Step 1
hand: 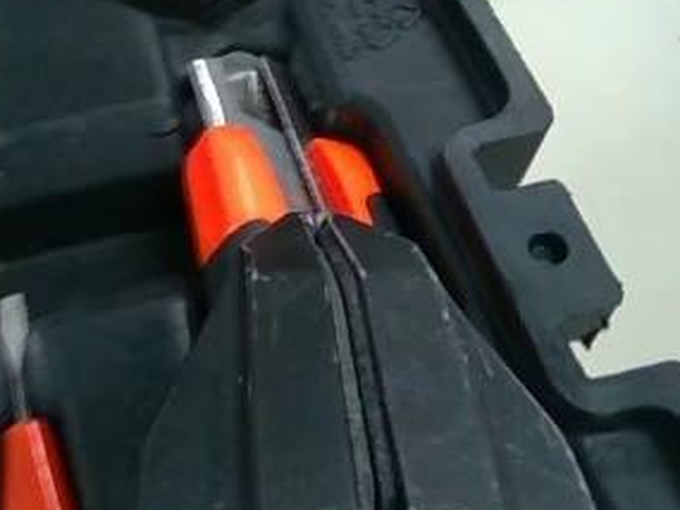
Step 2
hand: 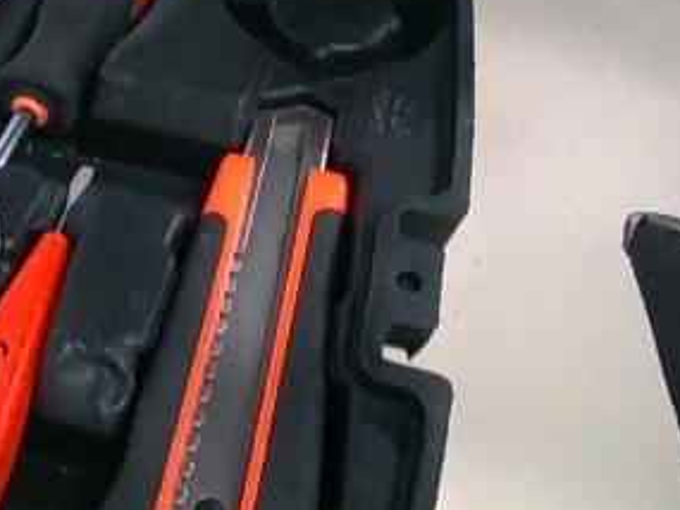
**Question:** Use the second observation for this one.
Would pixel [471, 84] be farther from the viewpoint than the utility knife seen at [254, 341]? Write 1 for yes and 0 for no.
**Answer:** 1

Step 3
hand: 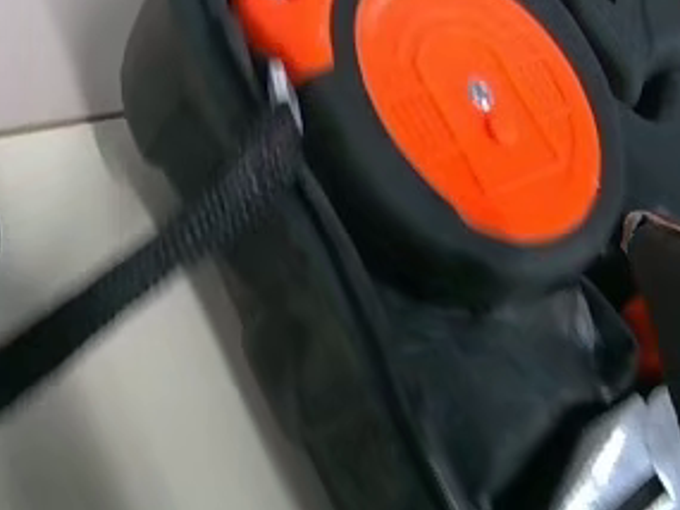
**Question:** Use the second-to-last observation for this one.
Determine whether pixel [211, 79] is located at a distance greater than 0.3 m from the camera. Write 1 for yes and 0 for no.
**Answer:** 0

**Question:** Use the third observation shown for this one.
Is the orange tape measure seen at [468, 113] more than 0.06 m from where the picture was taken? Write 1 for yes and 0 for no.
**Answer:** 1

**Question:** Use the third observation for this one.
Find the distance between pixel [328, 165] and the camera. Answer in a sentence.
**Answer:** It's 0.123 m away.

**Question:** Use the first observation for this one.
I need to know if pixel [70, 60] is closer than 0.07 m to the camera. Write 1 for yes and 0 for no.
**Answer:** 0

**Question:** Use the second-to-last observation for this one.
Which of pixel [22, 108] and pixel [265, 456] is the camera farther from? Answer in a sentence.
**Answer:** I think pixel [22, 108].

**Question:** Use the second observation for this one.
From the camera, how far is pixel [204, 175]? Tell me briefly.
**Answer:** 0.206 m.

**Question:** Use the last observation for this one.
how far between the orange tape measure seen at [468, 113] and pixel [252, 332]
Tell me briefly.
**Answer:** About 0.043 m, straight-line.

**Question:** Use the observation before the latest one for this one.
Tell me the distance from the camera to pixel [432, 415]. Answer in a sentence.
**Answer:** Its depth is about 0.161 m.

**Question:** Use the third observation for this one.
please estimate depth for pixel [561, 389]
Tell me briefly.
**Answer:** Depth: 0.129 m.

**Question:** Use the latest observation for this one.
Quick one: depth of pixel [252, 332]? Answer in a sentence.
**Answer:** Its depth is about 0.129 m.

